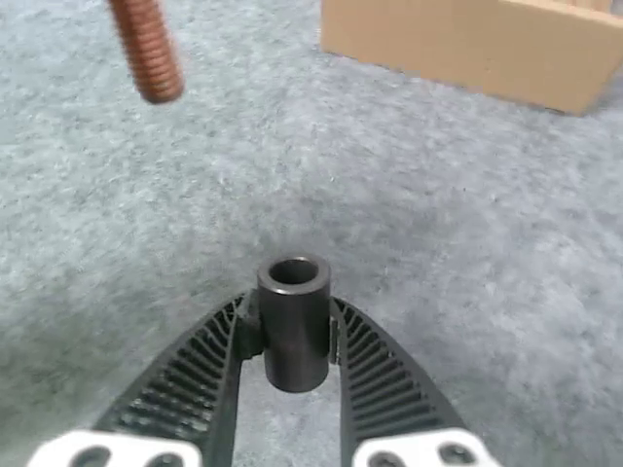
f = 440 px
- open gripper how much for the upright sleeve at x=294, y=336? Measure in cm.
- The breadth of the upright sleeve at x=294, y=336 is about 2.6cm.
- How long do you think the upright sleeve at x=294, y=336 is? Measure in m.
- From one end to the other, the upright sleeve at x=294, y=336 is roughly 0.040m.
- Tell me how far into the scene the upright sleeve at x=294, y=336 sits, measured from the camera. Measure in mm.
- Looking through the camera, the upright sleeve at x=294, y=336 is about 121mm away.
